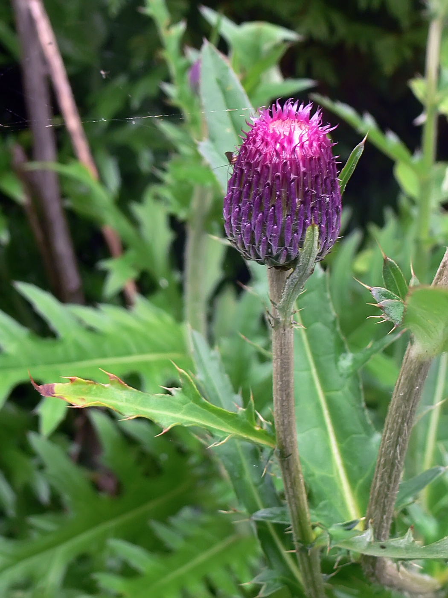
<question>Compare the depth of the serrated leaf at (330,412) and the magenta floret; which is closer to the camera? Return JSON.</question>
<answer>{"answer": "magenta floret"}</answer>
<question>How far should the jaws open to grab the wilted leaf at (158,406)? I need it in centimetres. Return JSON.</question>
<answer>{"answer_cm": 1.1}</answer>
<question>Estimate the magenta floret's real width, not how big it looks in the image. I need it in centimetres. Return JSON.</question>
<answer>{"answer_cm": 2.1}</answer>
<question>Estimate the distance between the camera and the wilted leaf at (158,406). I need it in centimetres. Return JSON.</question>
<answer>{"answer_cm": 15.5}</answer>
<question>Measure longest side of the magenta floret. I need it in centimetres. Return JSON.</question>
<answer>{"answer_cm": 3.1}</answer>
